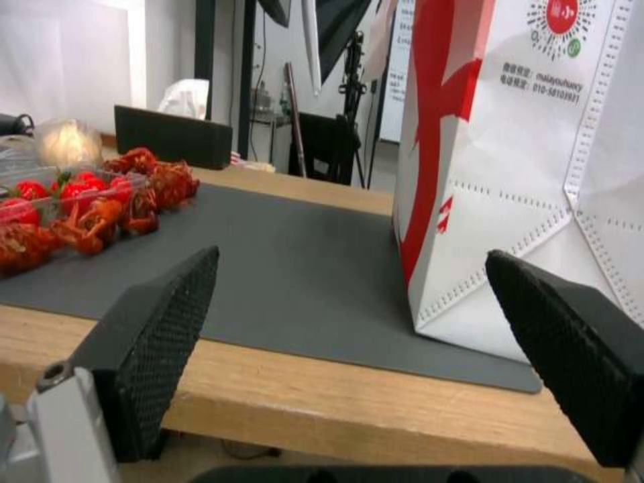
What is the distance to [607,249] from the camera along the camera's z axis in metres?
0.221

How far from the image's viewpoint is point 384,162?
279.7 centimetres

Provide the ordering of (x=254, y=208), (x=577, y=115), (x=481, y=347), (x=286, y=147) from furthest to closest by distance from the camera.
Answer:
(x=286, y=147), (x=254, y=208), (x=481, y=347), (x=577, y=115)

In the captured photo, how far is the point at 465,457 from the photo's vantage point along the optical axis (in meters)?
0.174

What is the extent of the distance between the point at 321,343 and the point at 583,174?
0.644 ft

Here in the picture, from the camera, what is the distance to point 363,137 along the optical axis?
2602mm

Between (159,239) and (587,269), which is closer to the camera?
(587,269)

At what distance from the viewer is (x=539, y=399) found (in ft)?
0.687

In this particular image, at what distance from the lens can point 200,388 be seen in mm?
184

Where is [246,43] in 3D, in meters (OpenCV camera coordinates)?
(-0.301, -0.591, 1.283)

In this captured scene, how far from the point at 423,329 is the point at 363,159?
8.108 ft

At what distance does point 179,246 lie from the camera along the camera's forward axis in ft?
1.143

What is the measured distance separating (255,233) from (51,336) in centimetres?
23.1

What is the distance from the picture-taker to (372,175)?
282.7 centimetres

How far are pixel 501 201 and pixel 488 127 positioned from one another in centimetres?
3.9

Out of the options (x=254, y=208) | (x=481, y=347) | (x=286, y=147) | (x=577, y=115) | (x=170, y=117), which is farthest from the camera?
(x=286, y=147)

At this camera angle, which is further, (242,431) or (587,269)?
(587,269)

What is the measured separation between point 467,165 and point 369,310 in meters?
0.117

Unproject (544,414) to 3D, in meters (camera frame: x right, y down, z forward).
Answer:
(0.134, 0.077, 0.197)

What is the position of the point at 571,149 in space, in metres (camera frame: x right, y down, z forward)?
(0.164, -0.047, 0.215)

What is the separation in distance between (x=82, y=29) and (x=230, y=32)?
0.528m

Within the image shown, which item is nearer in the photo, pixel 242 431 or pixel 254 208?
pixel 242 431

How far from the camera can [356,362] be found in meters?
0.218
